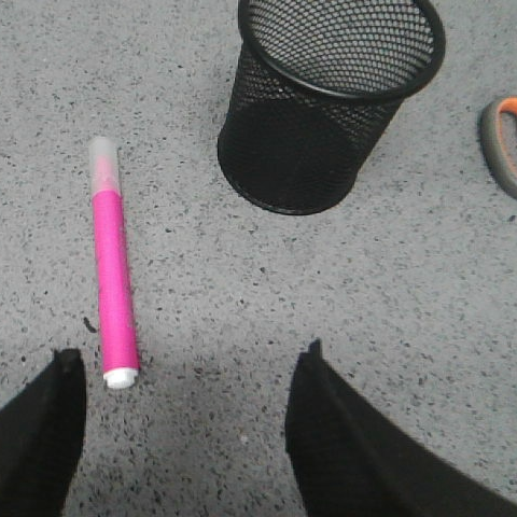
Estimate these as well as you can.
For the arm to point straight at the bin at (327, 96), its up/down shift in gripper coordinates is 5.0cm up.
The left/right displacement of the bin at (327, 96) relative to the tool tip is 5.4cm right.
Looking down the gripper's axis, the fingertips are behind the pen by 12.9cm.
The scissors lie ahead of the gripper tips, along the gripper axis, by 22.4cm.
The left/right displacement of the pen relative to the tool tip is 3.5cm left.
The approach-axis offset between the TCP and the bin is 11.4cm.
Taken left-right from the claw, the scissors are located 19.7cm right.
